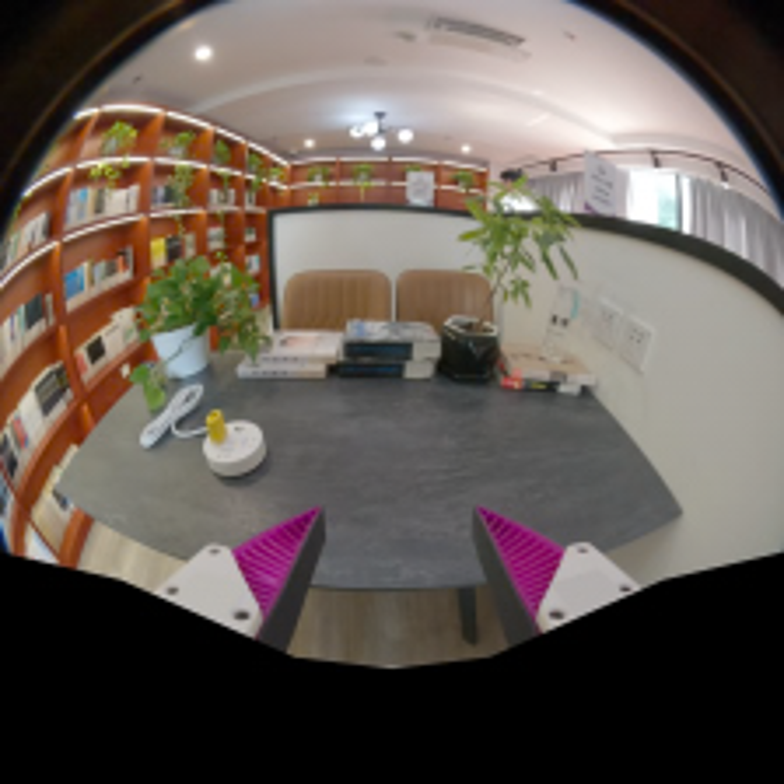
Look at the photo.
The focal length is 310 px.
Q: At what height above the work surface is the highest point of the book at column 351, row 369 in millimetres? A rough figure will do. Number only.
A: 28
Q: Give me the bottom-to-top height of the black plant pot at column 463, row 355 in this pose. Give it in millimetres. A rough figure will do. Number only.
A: 111
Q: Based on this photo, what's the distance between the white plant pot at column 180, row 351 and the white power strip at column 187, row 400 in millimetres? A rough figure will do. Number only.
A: 157
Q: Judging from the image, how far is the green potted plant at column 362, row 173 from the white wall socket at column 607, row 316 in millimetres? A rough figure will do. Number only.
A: 4780
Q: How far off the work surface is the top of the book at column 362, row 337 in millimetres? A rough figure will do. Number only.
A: 85
